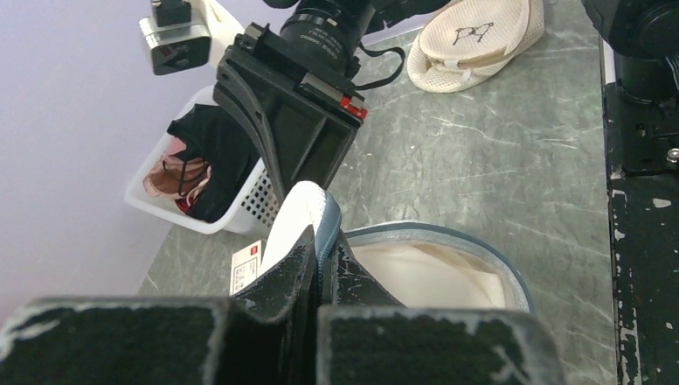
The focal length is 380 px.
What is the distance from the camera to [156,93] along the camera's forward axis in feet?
2.425

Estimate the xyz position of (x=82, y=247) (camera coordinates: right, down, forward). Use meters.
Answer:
(-0.428, 0.091, 0.626)

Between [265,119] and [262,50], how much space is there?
4.4 centimetres

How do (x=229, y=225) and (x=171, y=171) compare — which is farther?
(x=171, y=171)

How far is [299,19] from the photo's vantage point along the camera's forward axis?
0.269m

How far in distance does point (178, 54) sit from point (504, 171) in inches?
13.11

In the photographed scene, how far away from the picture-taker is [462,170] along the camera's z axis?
0.436 metres

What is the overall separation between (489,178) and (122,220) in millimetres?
618

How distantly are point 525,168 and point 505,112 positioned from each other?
0.288 ft

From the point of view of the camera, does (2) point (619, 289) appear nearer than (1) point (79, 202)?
Yes

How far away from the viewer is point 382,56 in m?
0.654

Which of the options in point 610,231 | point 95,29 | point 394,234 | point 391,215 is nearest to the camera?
point 394,234

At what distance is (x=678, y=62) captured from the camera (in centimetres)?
29.1

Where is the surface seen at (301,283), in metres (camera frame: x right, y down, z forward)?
(-0.009, 0.022, 0.089)

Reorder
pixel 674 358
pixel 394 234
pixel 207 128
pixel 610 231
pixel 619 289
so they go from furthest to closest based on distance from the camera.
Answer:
pixel 207 128 → pixel 610 231 → pixel 619 289 → pixel 674 358 → pixel 394 234

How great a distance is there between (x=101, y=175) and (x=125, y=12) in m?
0.310

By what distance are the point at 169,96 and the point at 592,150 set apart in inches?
28.57

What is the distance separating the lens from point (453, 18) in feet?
1.806

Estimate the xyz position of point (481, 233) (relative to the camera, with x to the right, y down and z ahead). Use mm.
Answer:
(145, 41, 383)

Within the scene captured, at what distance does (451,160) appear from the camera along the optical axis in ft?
1.483

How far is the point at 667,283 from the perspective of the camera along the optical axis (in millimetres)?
279

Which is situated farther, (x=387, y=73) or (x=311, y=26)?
(x=387, y=73)

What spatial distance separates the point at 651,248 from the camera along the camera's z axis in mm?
296
